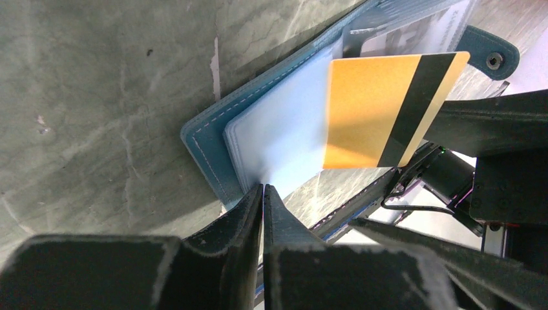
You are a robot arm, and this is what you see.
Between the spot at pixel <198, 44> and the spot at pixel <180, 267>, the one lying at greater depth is the spot at pixel <198, 44>.
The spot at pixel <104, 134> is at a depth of 8 centimeters.
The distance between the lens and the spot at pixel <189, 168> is 11 centimeters.
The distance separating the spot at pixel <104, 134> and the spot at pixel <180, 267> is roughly 6 centimeters.
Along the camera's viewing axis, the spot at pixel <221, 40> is 9 centimeters out.
